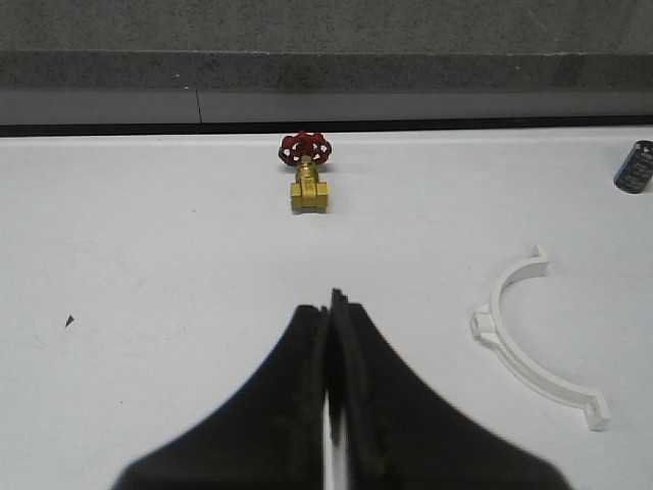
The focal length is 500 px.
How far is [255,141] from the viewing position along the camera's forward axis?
21.29 inches

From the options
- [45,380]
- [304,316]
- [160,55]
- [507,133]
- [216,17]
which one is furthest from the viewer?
[507,133]

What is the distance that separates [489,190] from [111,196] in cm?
36.5

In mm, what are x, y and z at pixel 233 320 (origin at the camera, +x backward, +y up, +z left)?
(-385, -75, 72)

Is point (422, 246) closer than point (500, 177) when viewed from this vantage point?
Yes

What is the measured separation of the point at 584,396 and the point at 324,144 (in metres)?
0.299

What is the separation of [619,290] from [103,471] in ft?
1.331

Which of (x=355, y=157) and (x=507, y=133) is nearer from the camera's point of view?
(x=355, y=157)

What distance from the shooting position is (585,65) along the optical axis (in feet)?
1.712

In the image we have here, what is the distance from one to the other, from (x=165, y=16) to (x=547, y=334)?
457 millimetres

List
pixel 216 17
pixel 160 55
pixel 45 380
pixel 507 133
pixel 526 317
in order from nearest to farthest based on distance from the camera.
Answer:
1. pixel 45 380
2. pixel 526 317
3. pixel 160 55
4. pixel 216 17
5. pixel 507 133

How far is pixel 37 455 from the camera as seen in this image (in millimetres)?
311

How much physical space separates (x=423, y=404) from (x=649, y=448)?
0.347 m

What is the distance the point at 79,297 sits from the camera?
0.393m

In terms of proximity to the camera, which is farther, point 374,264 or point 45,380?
point 374,264

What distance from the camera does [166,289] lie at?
0.402m

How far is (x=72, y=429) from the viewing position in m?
0.324

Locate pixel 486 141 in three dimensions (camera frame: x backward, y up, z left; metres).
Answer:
(-0.552, 0.089, -0.174)

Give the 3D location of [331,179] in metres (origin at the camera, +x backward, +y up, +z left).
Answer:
(-0.505, 0.044, -0.004)

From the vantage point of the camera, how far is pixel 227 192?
0.484 m

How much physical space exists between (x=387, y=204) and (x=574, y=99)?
26.1 cm

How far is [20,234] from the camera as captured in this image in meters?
0.435

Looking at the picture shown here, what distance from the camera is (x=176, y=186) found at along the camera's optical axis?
48.7 centimetres
